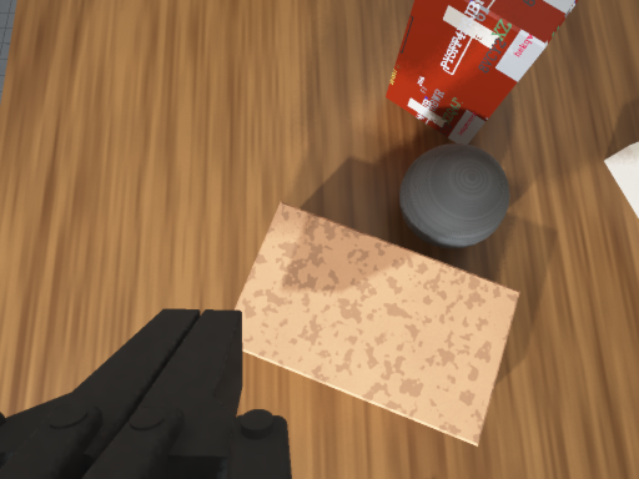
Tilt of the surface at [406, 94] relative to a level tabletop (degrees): 90
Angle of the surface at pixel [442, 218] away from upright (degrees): 39
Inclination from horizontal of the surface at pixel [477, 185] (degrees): 9
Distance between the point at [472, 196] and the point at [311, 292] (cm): 6
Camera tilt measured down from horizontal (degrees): 77
